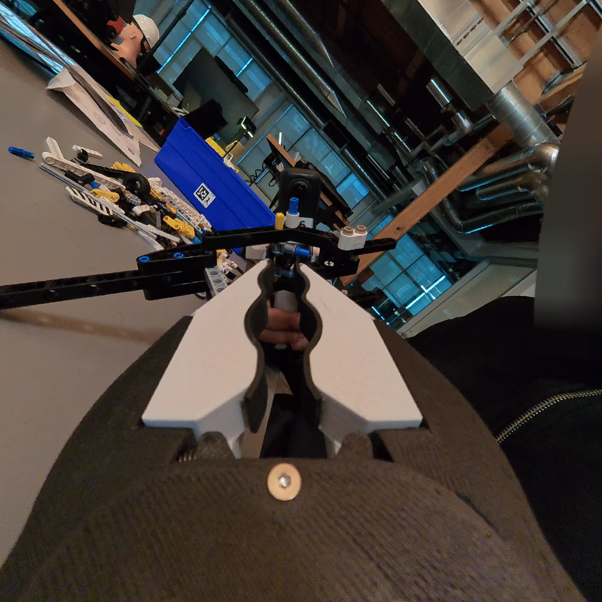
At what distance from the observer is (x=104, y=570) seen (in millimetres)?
41

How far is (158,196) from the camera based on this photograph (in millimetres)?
363

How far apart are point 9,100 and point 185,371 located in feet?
1.275

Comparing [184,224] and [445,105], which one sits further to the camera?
[445,105]

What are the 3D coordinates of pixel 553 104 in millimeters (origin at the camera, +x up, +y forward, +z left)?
(1661, 2403, -2112)

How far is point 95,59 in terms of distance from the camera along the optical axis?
1817 mm

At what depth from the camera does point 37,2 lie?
243.6 cm

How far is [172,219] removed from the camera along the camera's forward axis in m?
0.318

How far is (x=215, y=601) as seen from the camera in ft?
0.129

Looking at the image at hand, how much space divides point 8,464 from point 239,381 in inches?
3.58

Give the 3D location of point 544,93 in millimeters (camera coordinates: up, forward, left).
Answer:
(1917, 2622, -2231)

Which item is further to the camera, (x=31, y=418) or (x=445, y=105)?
(x=445, y=105)

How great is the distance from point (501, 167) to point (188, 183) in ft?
9.581

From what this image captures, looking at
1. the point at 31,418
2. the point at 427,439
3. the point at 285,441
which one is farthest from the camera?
the point at 285,441

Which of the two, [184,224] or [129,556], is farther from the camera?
[184,224]

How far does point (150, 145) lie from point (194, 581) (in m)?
0.794

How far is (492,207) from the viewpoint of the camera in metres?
3.526

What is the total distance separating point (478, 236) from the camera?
13.882 ft

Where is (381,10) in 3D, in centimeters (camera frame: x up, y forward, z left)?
(327.8, 307.2, -88.7)

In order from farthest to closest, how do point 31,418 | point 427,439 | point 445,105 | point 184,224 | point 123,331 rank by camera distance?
point 445,105 > point 184,224 > point 123,331 > point 31,418 > point 427,439

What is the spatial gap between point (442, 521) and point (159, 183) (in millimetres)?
505

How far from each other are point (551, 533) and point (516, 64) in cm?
314.6

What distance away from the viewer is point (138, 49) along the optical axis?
2159mm
